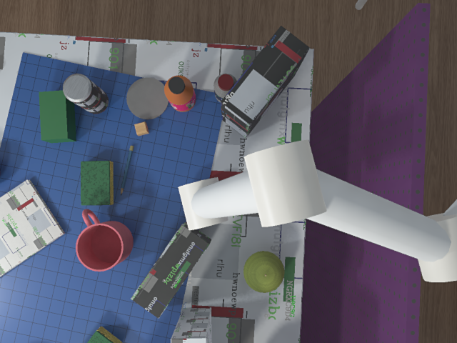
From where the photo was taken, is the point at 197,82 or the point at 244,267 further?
the point at 197,82

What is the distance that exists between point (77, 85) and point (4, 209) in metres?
0.318

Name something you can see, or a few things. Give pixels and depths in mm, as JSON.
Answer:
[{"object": "bottle", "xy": [180, 93], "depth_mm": 892}, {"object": "block", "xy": [56, 117], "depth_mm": 956}]

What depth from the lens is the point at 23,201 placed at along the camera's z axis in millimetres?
990

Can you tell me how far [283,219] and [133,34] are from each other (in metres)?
1.526

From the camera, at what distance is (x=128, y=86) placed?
3.329 feet

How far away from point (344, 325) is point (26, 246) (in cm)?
73.8

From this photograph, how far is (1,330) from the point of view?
0.989m

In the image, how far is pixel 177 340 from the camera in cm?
78.1

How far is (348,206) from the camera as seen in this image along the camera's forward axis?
1.715 feet

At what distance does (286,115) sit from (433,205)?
3.427ft

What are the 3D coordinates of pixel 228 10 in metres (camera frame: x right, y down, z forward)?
(-0.001, -0.615, 1.838)

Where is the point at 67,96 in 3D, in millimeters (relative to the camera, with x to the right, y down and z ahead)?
(-294, -138, 879)

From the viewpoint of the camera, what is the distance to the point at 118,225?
0.954 m

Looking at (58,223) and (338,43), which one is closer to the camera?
(58,223)

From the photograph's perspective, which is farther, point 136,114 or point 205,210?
point 136,114

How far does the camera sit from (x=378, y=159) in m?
0.948

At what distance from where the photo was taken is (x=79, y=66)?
1.017 metres
